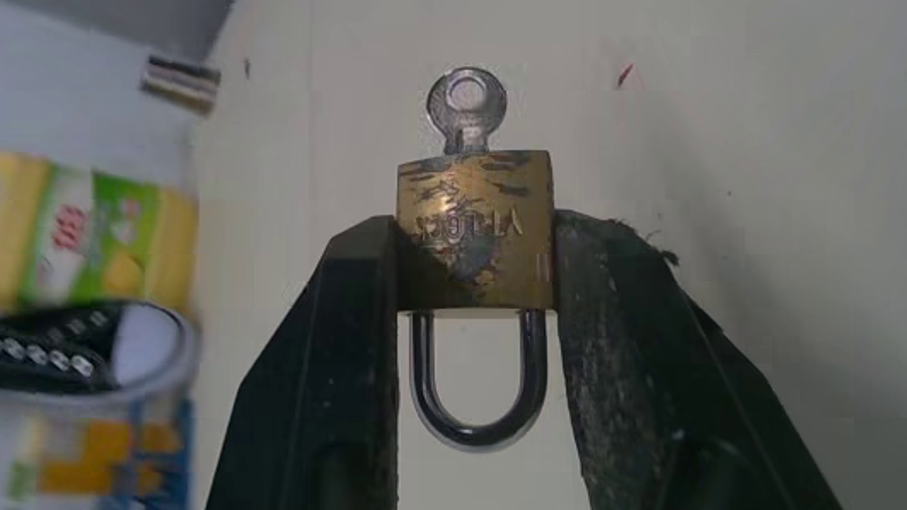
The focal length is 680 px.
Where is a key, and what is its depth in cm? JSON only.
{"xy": [466, 113], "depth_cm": 10.5}
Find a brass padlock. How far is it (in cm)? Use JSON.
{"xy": [473, 227], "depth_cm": 9.4}
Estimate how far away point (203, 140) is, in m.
0.742
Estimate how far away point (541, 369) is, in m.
0.096
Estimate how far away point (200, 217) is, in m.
0.652
